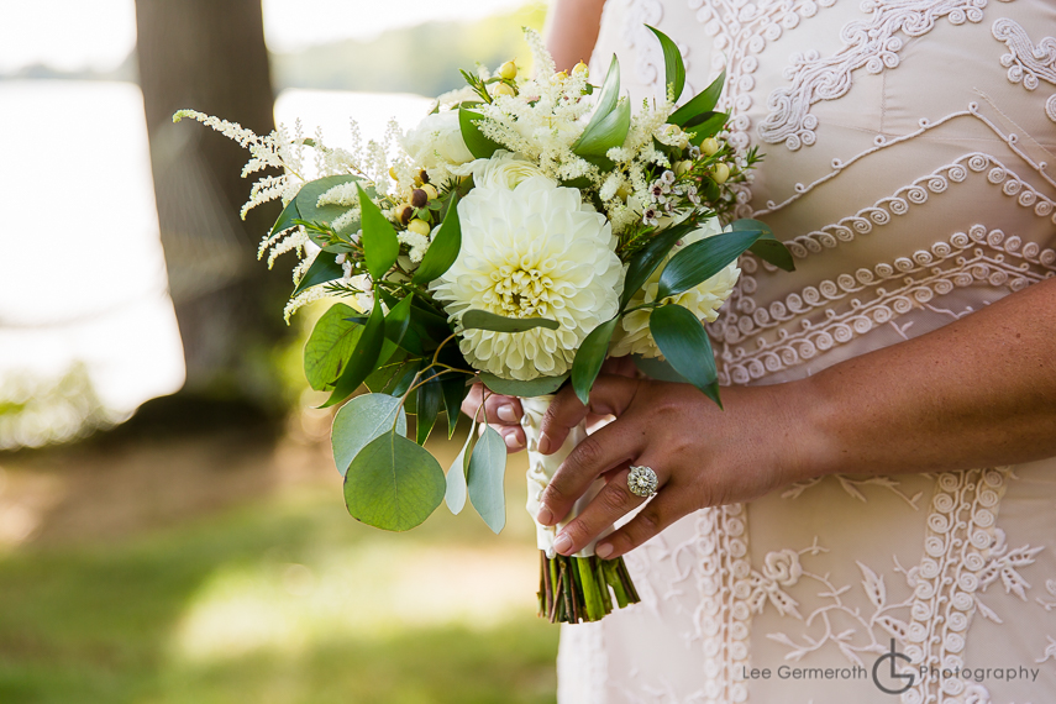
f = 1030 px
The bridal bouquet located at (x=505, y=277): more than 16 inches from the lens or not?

yes

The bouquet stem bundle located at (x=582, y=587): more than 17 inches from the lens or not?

yes

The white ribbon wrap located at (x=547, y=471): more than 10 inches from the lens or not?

yes

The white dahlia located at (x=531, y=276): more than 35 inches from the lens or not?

no

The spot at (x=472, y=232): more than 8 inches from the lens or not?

yes

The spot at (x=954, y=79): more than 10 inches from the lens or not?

yes

